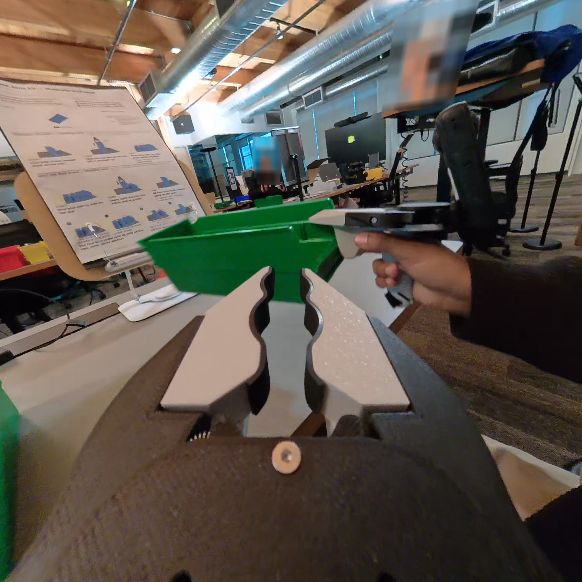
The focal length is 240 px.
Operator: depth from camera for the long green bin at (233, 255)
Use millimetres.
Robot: About 294 millimetres from the camera.
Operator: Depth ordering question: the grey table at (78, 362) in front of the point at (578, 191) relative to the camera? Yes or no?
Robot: yes
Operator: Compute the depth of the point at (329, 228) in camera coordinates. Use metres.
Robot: It's about 0.316 metres away.
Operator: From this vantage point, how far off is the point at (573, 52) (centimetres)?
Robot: 109.4 centimetres from the camera.
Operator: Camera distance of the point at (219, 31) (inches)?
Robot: About 115.4 inches.
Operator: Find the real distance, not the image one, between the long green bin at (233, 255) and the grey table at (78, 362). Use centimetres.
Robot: Looks like 39.2 centimetres.
